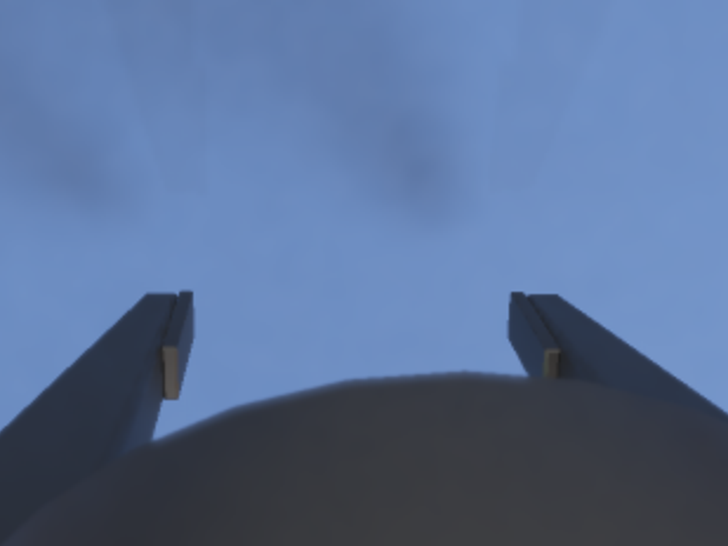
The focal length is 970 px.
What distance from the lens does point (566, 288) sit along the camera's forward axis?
20.2 cm

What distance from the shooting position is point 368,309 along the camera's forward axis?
0.200 metres

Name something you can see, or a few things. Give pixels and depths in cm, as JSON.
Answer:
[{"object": "tray", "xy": [281, 38], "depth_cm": 18.2}]

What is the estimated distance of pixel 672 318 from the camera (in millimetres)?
206

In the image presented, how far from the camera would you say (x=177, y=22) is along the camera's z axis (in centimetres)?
17.9

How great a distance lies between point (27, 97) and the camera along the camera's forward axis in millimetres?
181

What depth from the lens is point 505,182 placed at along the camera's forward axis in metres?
0.194

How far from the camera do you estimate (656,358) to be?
20.9 cm

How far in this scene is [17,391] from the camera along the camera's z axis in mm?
200
